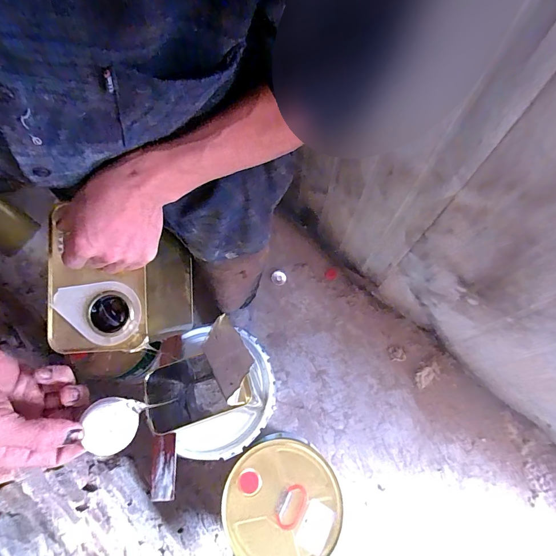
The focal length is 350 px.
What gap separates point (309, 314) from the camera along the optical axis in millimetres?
1244

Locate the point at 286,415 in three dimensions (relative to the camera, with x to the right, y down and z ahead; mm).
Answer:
(27, 442, 1122)

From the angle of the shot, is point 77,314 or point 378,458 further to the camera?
point 378,458

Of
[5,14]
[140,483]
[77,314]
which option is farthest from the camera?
[140,483]

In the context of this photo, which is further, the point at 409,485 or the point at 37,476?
the point at 409,485

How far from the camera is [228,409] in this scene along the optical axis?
78.5cm

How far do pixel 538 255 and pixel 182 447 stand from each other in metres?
0.799

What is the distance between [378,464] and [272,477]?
0.442 m

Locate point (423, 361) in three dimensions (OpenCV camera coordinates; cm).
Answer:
(47.5, 27.3, 114.4)

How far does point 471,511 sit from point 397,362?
1.482 feet

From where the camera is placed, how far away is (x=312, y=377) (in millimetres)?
1172

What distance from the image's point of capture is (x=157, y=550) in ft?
2.473

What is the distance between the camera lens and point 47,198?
54.96 inches

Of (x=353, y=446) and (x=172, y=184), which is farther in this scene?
(x=353, y=446)

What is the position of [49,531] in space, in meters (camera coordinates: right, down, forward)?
(-0.371, 0.411, 0.568)

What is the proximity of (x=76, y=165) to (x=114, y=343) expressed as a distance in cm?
18.8

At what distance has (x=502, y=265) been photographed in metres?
0.699

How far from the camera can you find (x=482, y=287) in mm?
787

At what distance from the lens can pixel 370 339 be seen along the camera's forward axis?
119.5cm

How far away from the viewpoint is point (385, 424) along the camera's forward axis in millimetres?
1107

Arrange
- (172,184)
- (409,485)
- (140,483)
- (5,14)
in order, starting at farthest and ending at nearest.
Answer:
1. (409,485)
2. (140,483)
3. (172,184)
4. (5,14)

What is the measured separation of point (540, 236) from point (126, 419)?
2.176 ft

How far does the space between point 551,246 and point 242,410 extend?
0.670 m
